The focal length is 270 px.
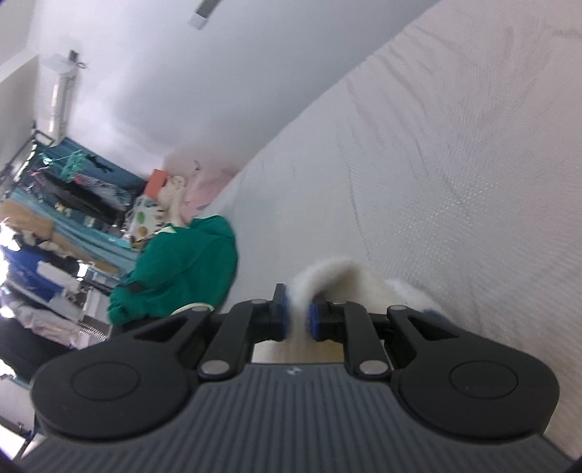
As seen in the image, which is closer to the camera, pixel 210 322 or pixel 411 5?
pixel 210 322

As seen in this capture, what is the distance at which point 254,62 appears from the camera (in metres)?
1.28

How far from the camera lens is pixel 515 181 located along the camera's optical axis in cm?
19.9

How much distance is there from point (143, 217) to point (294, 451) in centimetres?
181.9

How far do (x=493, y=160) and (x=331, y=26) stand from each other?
128.8cm

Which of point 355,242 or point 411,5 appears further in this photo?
point 411,5

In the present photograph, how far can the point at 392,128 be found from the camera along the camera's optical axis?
1.232 feet

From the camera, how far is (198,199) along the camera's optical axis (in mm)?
1616

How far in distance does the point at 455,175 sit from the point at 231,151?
1707 mm

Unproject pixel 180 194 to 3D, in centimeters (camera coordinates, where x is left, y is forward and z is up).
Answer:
(80.4, 173.1, 21.1)

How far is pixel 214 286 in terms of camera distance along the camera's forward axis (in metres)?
0.60

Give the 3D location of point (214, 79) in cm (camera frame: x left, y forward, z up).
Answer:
(48.5, 135.8, 84.4)

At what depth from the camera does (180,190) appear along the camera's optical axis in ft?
5.78

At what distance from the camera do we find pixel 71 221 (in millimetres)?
1208

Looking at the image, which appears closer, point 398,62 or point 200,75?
point 398,62

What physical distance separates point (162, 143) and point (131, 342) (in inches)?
78.63

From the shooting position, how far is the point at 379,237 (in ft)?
1.04
